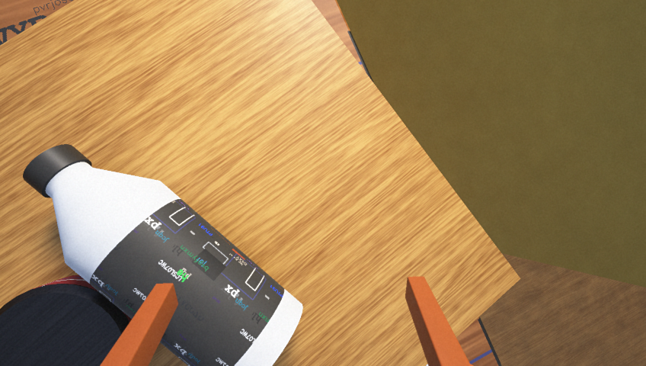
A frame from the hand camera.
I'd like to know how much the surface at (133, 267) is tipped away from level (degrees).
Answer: 1°.
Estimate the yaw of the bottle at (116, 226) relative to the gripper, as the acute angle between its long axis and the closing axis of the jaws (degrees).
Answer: 43°.
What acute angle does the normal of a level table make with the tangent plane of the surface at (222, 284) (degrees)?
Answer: 55°.
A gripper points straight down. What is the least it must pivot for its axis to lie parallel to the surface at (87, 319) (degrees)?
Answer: 90°.
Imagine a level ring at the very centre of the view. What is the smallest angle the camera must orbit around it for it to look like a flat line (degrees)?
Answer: 82°.
